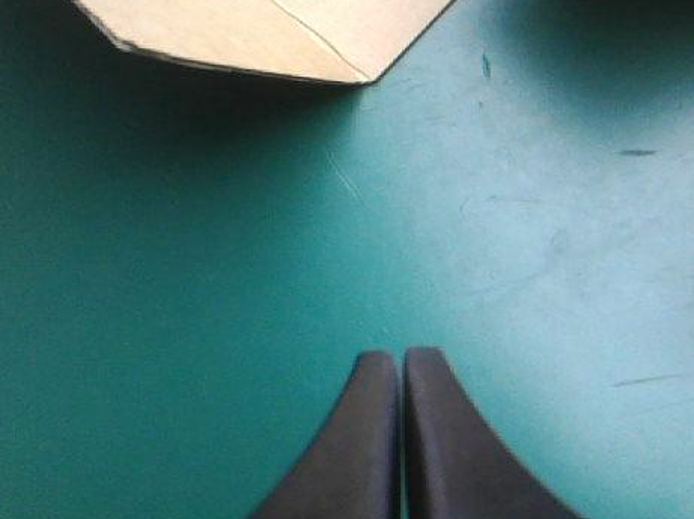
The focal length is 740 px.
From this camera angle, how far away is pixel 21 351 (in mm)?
219

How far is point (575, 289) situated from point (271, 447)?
3.55 inches

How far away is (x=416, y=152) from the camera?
0.686 ft

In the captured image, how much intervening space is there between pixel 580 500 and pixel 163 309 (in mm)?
121

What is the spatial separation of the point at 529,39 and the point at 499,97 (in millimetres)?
19

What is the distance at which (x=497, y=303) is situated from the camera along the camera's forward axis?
19.7 centimetres

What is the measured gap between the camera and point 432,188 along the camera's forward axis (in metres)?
0.206

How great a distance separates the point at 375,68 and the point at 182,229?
73mm

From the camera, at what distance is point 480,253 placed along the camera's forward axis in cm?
20.1

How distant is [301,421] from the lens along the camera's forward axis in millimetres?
201

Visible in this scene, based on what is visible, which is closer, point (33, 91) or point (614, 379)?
point (614, 379)

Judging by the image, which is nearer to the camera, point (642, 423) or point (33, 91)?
point (642, 423)

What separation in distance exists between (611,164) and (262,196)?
3.86 inches

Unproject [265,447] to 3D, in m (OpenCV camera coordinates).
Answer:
(-0.021, 0.049, 0.202)

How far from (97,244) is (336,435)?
151mm

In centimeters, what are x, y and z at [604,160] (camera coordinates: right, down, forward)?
(7.0, -2.7, 19.9)

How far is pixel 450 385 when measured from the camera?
103mm

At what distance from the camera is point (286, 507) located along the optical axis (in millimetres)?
77

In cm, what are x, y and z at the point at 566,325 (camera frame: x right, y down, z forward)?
(5.7, 1.7, 19.3)

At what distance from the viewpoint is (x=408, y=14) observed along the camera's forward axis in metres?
0.217
